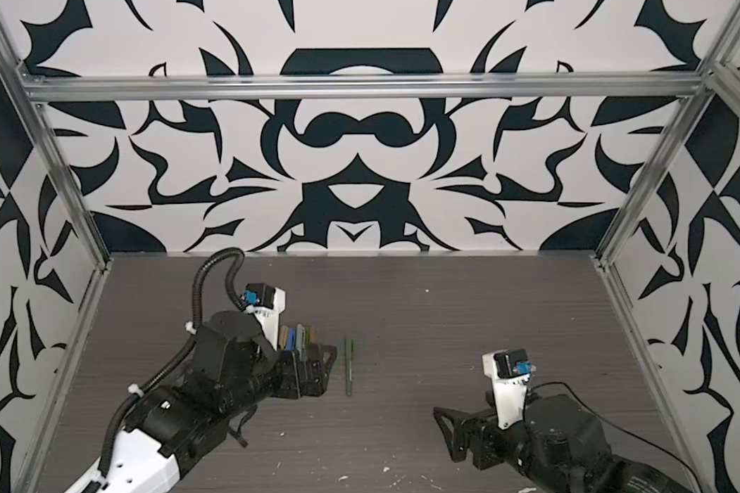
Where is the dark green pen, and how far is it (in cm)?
(374, 352), 107.4 cm
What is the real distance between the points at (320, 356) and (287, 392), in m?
0.062
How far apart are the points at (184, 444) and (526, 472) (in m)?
0.387
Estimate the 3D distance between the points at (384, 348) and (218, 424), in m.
0.582
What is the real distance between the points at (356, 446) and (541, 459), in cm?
42.0
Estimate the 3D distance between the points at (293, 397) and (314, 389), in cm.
2.8
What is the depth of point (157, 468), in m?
0.487
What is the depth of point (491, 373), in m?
0.650
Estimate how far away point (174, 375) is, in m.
0.580
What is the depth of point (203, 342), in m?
0.551
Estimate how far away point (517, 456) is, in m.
0.617
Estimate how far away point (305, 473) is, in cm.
90.9
